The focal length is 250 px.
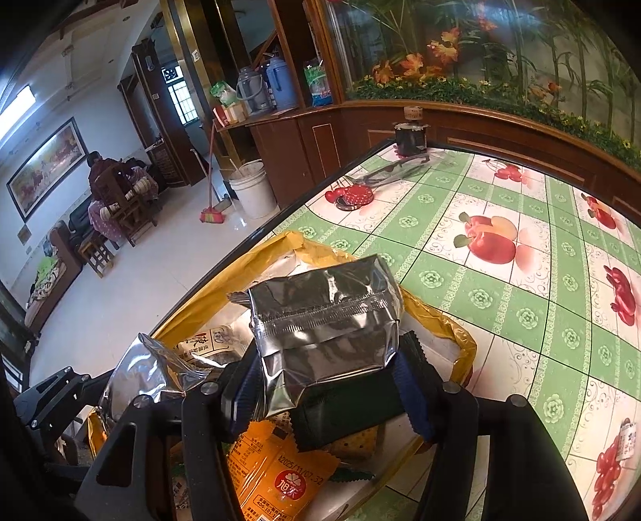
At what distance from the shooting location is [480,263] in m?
0.20

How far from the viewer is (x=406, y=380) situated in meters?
0.09

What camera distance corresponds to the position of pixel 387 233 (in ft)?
0.85

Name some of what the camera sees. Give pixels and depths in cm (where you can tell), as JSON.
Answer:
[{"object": "dark green packet", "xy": [353, 405], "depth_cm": 12.0}, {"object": "green fruit-print cloth", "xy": [501, 321], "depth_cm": 16.2}, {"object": "red dotted lid", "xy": [355, 196], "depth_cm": 30.4}, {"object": "orange snack packet", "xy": [281, 481], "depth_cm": 9.1}, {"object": "seated person", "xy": [104, 176]}]

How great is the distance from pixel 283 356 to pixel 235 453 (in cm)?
8.4

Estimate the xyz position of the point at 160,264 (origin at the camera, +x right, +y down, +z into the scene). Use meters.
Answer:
(-1.449, -0.100, 1.791)

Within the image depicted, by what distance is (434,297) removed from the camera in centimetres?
19.4

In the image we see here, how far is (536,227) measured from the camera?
0.22m

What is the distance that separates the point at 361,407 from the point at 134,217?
3.28 meters

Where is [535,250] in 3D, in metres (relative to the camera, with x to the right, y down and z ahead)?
(0.227, -0.028, 0.195)

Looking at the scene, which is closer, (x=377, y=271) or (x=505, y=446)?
(x=505, y=446)

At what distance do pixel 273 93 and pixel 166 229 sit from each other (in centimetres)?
187.8

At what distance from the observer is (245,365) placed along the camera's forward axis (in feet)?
0.29

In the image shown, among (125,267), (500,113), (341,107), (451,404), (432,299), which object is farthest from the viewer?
(125,267)

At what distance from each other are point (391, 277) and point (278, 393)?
0.08 meters

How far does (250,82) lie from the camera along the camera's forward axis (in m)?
1.07

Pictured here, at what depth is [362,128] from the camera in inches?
42.57

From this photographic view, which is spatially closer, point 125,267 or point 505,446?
point 505,446
